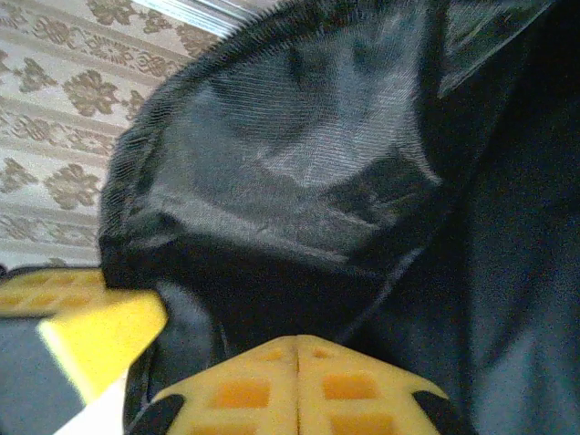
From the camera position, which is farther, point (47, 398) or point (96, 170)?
point (96, 170)

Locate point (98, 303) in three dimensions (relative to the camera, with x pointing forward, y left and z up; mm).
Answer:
(130, 70, -31)

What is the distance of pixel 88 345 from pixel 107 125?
1.649 ft

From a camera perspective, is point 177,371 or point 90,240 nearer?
point 177,371

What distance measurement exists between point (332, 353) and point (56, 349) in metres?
0.094

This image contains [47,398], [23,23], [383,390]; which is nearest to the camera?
[383,390]

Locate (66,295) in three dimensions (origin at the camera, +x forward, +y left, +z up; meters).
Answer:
(0.135, 0.085, -0.030)

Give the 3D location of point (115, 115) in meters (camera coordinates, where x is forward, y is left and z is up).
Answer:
(0.542, 0.267, 0.156)

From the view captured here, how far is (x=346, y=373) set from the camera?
0.072 meters

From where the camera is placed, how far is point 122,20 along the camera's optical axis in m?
0.537

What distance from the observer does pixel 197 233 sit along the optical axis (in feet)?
0.487

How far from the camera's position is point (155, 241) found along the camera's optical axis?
140mm

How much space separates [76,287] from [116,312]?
0.092ft

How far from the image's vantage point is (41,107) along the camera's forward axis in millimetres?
500

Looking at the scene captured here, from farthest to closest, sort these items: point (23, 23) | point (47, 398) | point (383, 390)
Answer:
1. point (23, 23)
2. point (47, 398)
3. point (383, 390)

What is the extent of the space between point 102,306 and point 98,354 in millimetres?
16

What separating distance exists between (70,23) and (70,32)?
0.013 meters

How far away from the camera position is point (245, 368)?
7.3 cm

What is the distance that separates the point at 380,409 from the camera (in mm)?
60

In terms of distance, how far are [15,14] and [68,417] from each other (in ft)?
1.894

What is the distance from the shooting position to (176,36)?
0.572 m

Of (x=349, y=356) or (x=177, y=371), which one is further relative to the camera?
(x=177, y=371)

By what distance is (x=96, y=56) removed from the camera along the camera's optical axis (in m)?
0.525
